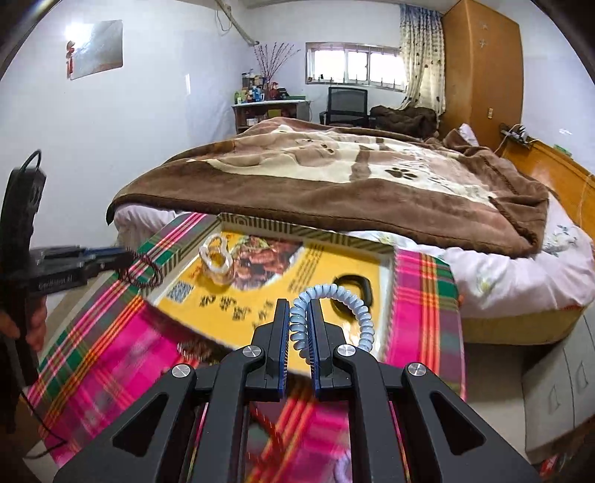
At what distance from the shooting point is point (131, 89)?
2.980ft

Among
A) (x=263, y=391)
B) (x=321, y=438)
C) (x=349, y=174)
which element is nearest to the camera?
(x=263, y=391)

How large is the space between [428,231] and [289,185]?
428 millimetres

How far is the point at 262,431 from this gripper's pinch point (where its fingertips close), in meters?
0.152

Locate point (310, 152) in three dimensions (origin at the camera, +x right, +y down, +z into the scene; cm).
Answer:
(6.1, -39.9, 88.5)

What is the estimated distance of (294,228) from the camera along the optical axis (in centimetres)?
39.0

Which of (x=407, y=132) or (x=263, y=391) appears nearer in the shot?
(x=263, y=391)

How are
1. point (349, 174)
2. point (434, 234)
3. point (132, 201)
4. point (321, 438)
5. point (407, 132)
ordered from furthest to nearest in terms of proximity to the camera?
point (407, 132)
point (349, 174)
point (132, 201)
point (434, 234)
point (321, 438)

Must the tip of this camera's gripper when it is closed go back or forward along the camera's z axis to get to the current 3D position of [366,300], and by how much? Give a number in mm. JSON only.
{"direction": "forward", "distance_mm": 147}

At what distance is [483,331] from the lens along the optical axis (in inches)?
17.03

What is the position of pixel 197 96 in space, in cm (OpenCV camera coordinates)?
(-84.4, -131.7, 151.7)

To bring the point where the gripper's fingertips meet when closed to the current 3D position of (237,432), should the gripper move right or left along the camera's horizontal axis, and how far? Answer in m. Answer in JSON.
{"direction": "left", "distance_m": 0.016}

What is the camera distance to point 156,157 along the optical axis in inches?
52.59

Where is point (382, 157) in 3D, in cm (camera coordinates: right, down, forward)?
(41.6, -44.4, 98.4)

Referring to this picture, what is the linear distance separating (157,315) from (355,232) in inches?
17.01

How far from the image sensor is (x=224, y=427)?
0.045 meters

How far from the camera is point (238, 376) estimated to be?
2.58 inches

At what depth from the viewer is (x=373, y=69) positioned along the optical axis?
6.012ft

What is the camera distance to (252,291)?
0.314 meters

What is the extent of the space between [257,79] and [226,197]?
2.316 metres

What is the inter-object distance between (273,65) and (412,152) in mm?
1962

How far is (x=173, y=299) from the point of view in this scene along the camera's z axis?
11.92 inches

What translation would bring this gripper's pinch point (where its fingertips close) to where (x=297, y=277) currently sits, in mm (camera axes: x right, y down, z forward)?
(1, 4, 204)

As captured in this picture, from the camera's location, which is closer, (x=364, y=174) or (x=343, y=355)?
(x=343, y=355)

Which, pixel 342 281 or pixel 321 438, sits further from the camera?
pixel 342 281

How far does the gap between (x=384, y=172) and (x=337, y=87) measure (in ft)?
5.988

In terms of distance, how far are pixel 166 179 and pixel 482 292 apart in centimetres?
97.3
